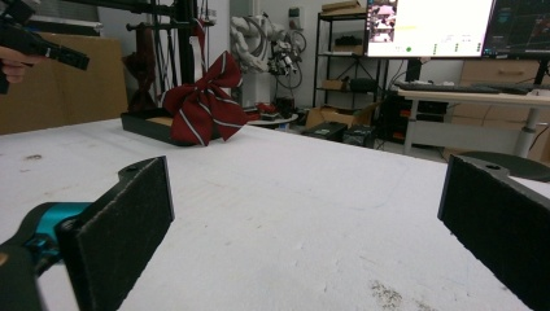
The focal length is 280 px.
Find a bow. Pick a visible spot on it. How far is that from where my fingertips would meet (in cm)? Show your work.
Where the fingertips would meet: at (297, 171), depth ~ 11.2 cm
Bow: at (204, 108), depth ~ 44.1 cm
Forward = object depth - fingertip depth = 44.1 - 11.2 = 32.9 cm
Right of the fingertips ~ -12.0 cm
Down from the fingertips ~ -8.0 cm
Straight-line distance = sqrt(forward**2 + right**2 + down**2) = sqrt(32.9**2 + (-12.0)**2 + (-8.0)**2) = 35.9 cm
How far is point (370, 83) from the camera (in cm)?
287.4
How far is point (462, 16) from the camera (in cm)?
141.9
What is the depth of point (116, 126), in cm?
56.6
